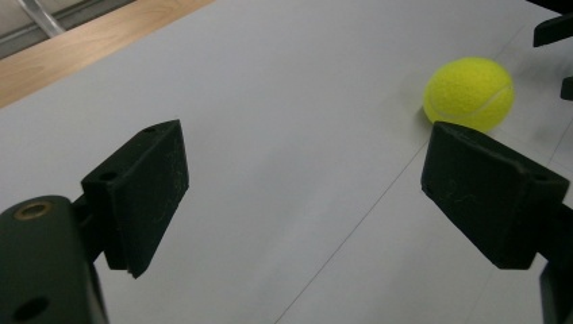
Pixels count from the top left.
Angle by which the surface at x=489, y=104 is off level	50°
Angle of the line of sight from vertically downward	31°
